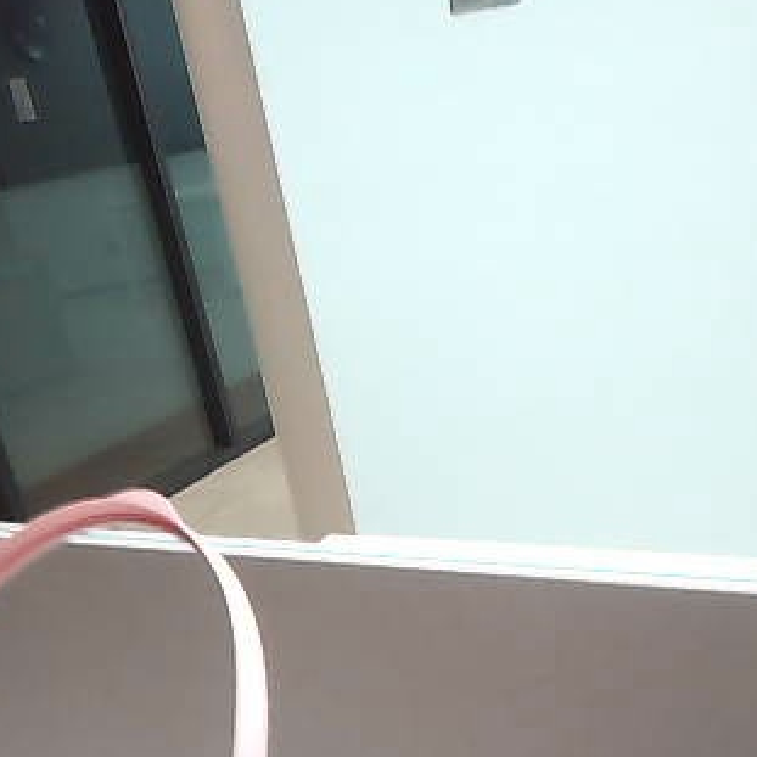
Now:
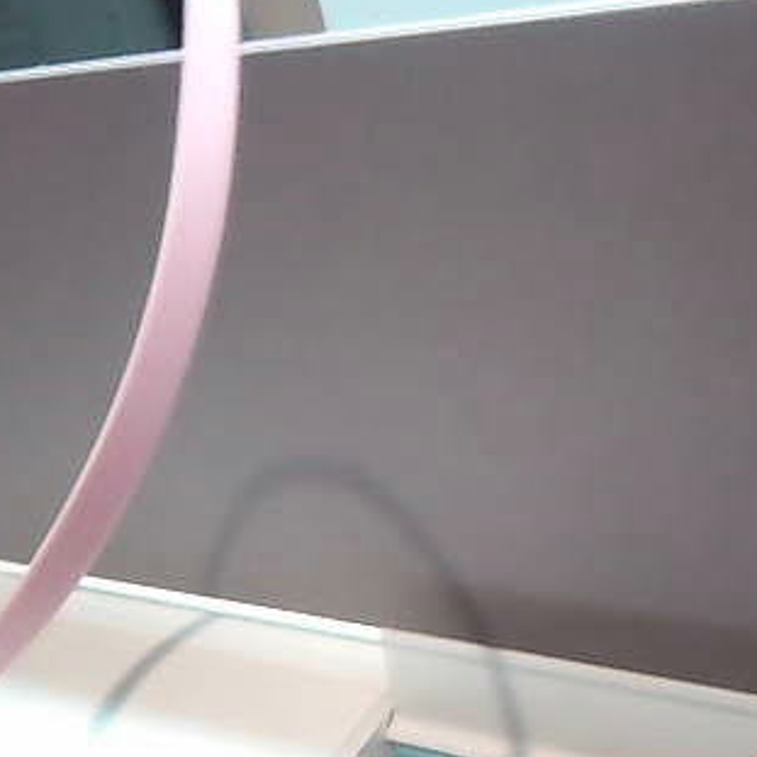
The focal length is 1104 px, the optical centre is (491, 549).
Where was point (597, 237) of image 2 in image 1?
[519, 715]
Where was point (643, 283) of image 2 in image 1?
[554, 751]
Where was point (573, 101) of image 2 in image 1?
[501, 628]
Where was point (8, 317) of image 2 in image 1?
[36, 701]
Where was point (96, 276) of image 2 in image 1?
[118, 683]
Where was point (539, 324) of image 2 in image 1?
out of view
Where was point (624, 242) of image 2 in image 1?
[539, 721]
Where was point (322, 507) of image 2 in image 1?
out of view
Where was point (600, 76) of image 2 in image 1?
[520, 617]
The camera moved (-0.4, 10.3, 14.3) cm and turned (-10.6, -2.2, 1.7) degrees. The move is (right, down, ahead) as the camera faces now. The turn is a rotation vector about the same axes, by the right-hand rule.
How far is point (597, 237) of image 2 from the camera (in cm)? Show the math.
Same point in image 1: (519, 715)
Lens distortion: small
Corrected for the turn = (519, 715) rotated by (10.6, 2.2, -1.7) degrees = (563, 508)
Disparity in y = 508 - 237 = 271 px
Pixels from centre = 508 - 549 = -41 px
Depth = (focal length * move down - pixels from centre * move ahead) / disparity = (1104 * 10.3 - (-41) * 14.3) / 271 = (11371.2 - (-586.3)) / 271 = 11957.5 / 271 = 44.1 cm
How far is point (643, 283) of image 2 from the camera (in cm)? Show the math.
Same point in image 1: (554, 751)
Lens distortion: small
Corrected for the turn = (554, 751) rotated by (10.6, 2.2, -1.7) degrees = (598, 542)
Disparity in y = 542 - 283 = 259 px
Pixels from centre = 542 - 549 = -7 px
Depth = (focal length * move down - pixels from centre * move ahead) / disparity = (1104 * 10.3 - (-7) * 14.3) / 259 = (11371.2 - (-100.1)) / 259 = 11471.3 / 259 = 44.3 cm
